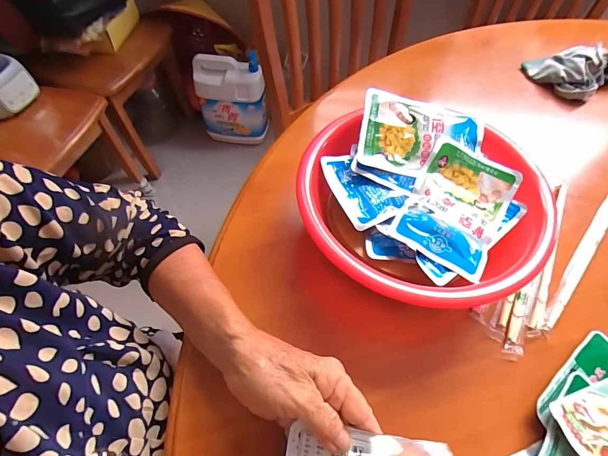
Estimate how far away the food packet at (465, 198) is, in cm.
32.4
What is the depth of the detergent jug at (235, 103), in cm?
135.9
